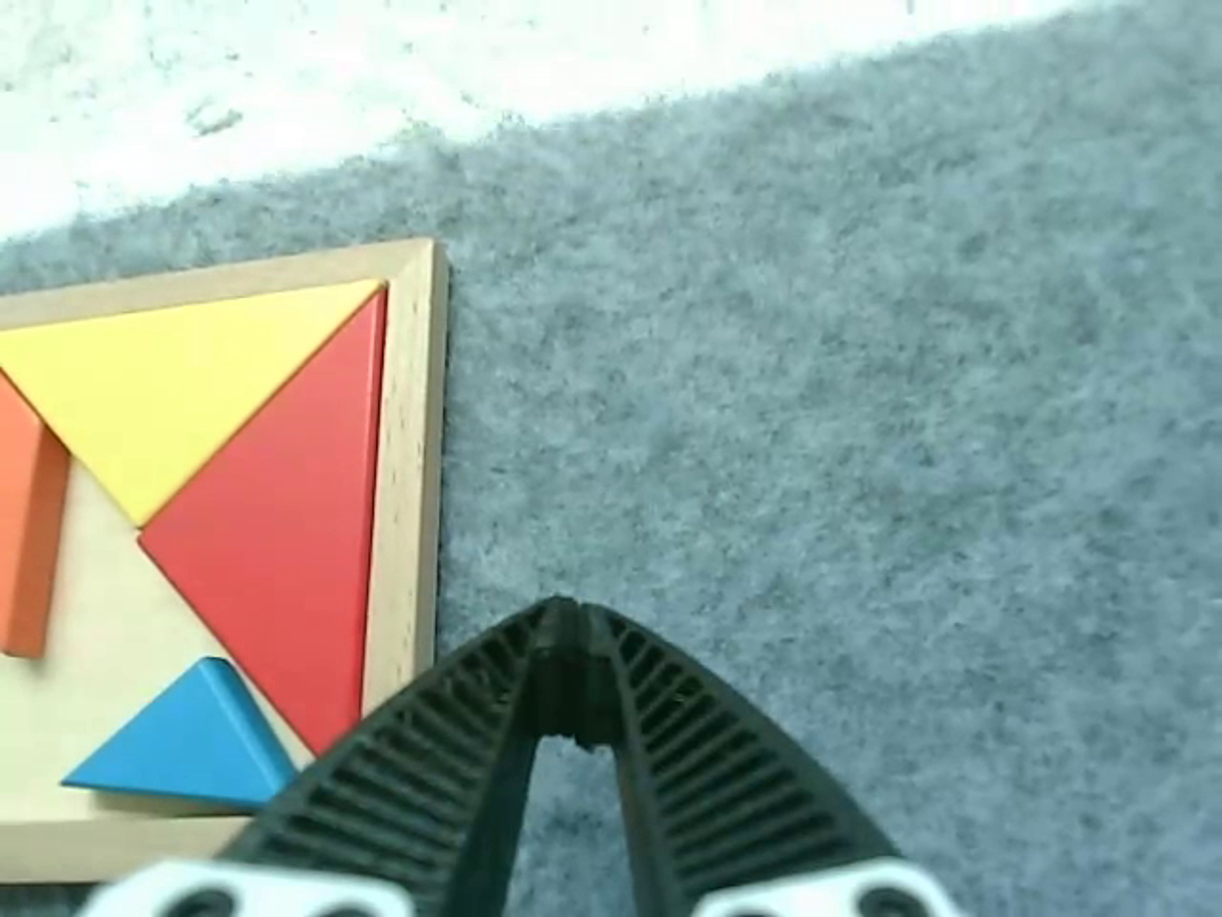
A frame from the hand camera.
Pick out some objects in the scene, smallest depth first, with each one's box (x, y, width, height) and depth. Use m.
blue triangle block: [61, 657, 235, 151], 0.153 m
red triangle block: [139, 292, 247, 463], 0.163 m
wooden puzzle tray: [0, 239, 447, 644], 0.169 m
yellow triangle block: [0, 281, 380, 244], 0.179 m
orange block: [0, 373, 71, 284], 0.179 m

